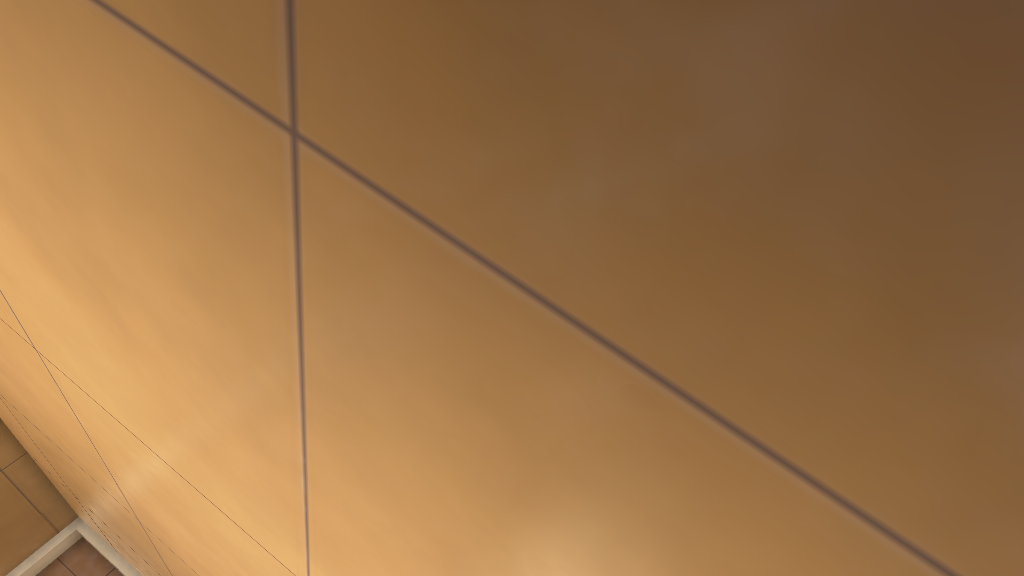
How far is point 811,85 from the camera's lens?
0.12m

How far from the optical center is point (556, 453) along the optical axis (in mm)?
248

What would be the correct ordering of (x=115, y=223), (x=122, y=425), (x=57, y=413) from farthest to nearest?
(x=57, y=413) → (x=122, y=425) → (x=115, y=223)

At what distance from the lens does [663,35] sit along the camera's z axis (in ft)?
0.43

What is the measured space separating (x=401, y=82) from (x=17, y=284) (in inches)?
24.76

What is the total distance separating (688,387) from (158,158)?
259 mm

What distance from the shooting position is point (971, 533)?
160 mm

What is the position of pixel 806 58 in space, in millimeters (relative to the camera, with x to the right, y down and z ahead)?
(56, -44, 119)

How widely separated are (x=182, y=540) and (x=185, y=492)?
1.133 ft

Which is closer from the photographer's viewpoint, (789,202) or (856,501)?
(789,202)

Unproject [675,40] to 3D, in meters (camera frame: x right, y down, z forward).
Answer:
(0.034, -0.052, 0.131)

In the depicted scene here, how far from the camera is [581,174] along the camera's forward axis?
164 millimetres

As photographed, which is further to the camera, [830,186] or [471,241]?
[471,241]

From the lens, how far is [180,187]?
297 mm

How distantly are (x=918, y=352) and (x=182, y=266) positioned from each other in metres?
0.35

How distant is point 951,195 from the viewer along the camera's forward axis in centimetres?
11.9

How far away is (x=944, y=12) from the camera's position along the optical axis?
0.342 ft

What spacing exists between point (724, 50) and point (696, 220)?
4.1 cm

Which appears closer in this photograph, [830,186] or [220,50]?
[830,186]

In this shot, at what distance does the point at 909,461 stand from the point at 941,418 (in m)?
0.02

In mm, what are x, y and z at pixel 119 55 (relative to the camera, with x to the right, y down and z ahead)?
(-163, -97, 259)

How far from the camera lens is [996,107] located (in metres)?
0.11

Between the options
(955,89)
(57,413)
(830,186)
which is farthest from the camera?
(57,413)
